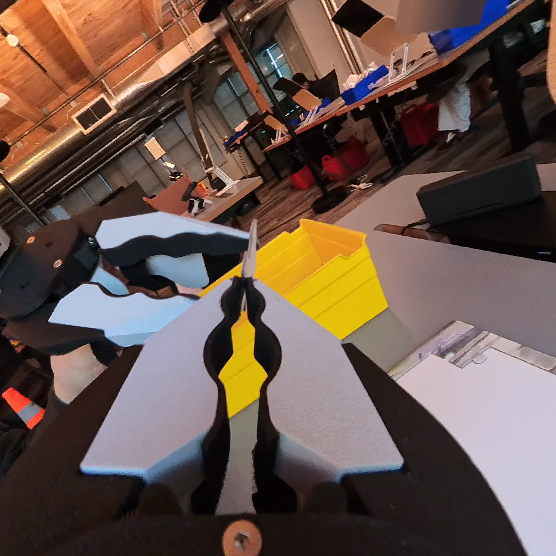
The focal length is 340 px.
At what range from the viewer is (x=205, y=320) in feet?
0.335

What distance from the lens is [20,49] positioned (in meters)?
4.225

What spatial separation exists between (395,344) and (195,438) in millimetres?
333

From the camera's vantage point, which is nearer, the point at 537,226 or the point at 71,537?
the point at 71,537

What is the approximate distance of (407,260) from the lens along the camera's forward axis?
495 millimetres

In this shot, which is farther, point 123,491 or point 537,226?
point 537,226

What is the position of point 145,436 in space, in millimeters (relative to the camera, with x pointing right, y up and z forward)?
(-28, -33, 65)

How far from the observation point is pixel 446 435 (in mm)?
71

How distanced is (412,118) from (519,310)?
3.413m

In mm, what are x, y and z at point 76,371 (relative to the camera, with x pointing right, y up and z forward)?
(-141, -65, 215)

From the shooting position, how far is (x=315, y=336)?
0.098 metres

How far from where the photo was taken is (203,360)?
8.6cm

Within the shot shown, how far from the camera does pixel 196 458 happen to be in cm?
6.4

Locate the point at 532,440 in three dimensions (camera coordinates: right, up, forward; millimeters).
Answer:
(164, -107, 225)

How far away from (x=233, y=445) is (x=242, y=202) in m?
1.664

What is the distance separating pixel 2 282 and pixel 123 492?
7.77 inches

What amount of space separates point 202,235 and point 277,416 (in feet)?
0.401

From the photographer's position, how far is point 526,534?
187mm

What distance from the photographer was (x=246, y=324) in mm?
367

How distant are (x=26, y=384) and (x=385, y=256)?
9.183ft
